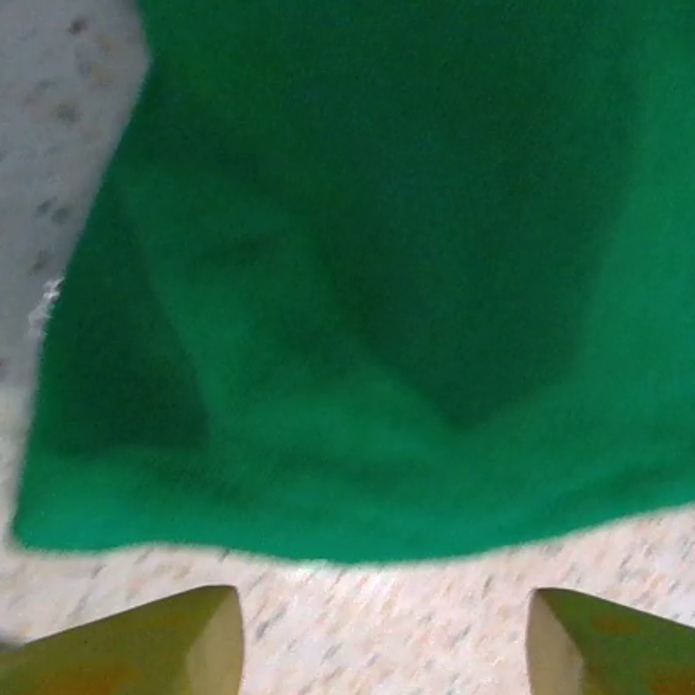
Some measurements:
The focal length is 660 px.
the green cloth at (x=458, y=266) forward distance from tips along the approach axis - 3 centimetres
left or right from the gripper to the green cloth - right
Up or down in image to aim the fingers at the green cloth - up
